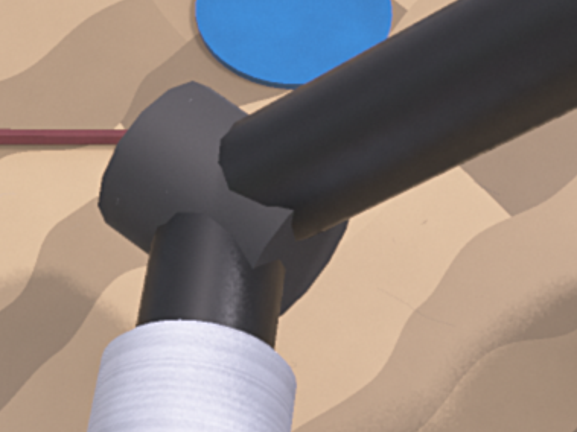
<question>Tell me the distance from the camera to the coaster at x=291, y=11.</question>
<answer>Around 83.2 cm.</answer>
<question>Distance from camera: which is greater, point x=512, y=379 or point x=175, y=416?</question>
<answer>Point x=512, y=379.</answer>
<question>Say the depth of point x=402, y=204.</question>
<answer>Around 77.3 cm.</answer>
<question>What's the depth to point x=186, y=134?</question>
<answer>Around 63.7 cm.</answer>
<question>How distant is the coaster at x=291, y=11 from point x=218, y=143?</question>
<answer>Around 21.1 cm.</answer>
<question>Distance of point x=290, y=206 from the lens?</question>
<answer>Around 61.7 cm.</answer>
<question>Measure the straight-line distance from point x=186, y=134 to point x=140, y=393.</question>
<answer>Around 10.5 cm.</answer>
